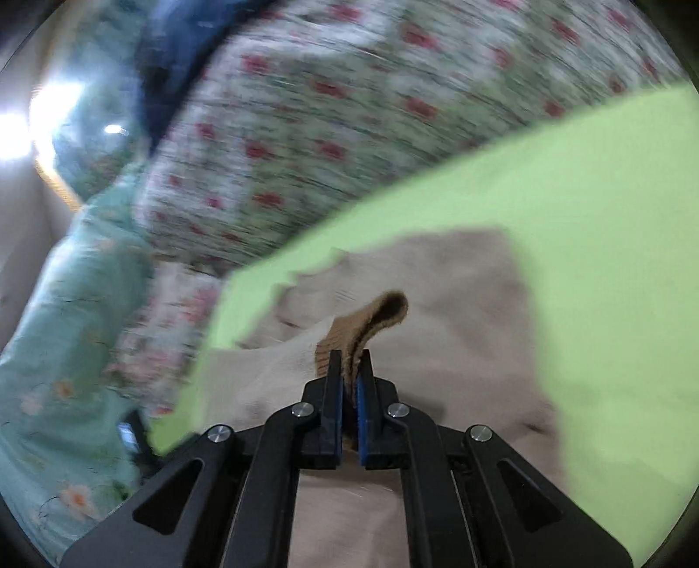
Which is farther from the spot the photo was taken from, the point at (486, 275) or the point at (133, 213)?
The point at (133, 213)
camera to the point at (162, 410) longer than camera to the sweater seen at (459, 306)?
Yes
depth check: the point at (440, 119) vs the point at (354, 160), which is farther
The point at (354, 160)
camera to the point at (510, 206) distance pls
Measure in m.
~0.238 m
Find the depth of the point at (547, 245). Measure in m.
~0.194 m
